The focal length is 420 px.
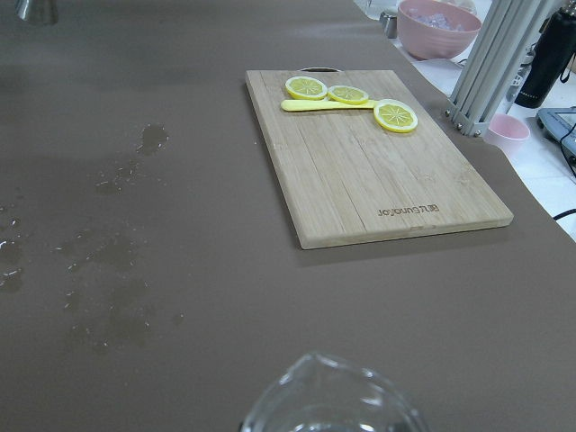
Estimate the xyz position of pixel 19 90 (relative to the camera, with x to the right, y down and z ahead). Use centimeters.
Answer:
(-34.4, -15.9, 52.9)

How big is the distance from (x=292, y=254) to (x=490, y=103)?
346 mm

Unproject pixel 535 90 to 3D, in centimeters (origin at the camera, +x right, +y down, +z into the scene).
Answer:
(51.7, -26.1, 87.2)

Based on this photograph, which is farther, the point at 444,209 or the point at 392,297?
the point at 444,209

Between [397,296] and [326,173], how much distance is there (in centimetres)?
15.8

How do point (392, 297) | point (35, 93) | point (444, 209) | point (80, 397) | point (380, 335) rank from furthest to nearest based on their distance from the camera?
point (35, 93) → point (444, 209) → point (392, 297) → point (380, 335) → point (80, 397)

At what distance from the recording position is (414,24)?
914mm

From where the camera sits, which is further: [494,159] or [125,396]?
[494,159]

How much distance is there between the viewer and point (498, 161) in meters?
0.537

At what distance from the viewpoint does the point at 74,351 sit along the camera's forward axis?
305 mm

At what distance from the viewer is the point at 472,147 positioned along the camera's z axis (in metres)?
0.553

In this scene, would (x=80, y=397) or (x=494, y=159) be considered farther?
(x=494, y=159)

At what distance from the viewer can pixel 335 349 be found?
333 millimetres

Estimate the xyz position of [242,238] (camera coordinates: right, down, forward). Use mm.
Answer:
(-45, 23, 402)

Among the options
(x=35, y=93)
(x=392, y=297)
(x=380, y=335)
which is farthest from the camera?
(x=35, y=93)

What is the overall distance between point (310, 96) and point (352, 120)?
6.6cm

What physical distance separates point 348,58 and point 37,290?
23.21 inches

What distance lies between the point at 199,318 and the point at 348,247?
15.9 cm

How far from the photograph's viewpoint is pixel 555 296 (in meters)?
0.399

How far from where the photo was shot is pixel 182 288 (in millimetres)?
355

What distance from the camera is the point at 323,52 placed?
71.9cm

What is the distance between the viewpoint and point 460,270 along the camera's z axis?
40.8cm

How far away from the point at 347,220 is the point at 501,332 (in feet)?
0.551
